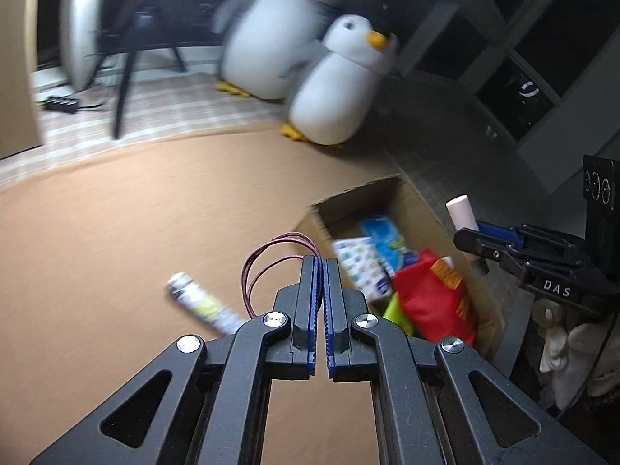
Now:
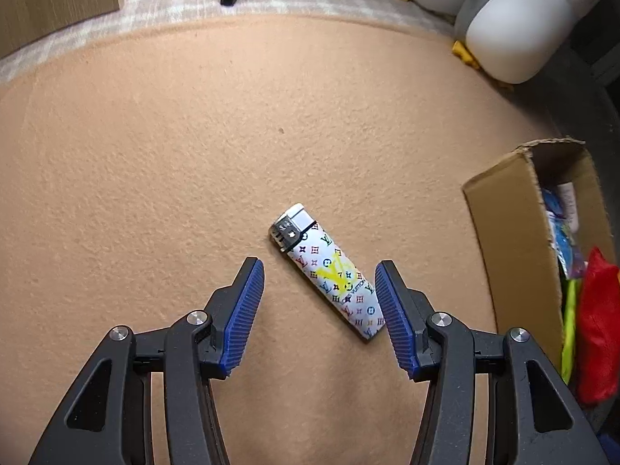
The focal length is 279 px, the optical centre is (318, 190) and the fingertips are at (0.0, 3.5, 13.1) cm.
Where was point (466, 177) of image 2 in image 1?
[287, 232]
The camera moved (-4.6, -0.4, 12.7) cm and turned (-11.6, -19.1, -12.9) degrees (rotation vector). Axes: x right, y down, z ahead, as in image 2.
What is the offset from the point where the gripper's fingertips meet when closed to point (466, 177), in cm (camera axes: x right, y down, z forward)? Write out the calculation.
In image 1: (287, 232)
Lens distortion: too large to triangulate
Depth by eye ≈ 21.3 cm
Right of the camera ≈ 12.5 cm
Down from the camera ≈ -1.1 cm
From the fingertips = (right, down, depth) - fingertips = (12.5, -1.1, 21.3) - (0.0, 3.5, 13.1) = (12.5, -4.6, 8.2) cm
If I closed now, would that point be between the fingertips? no
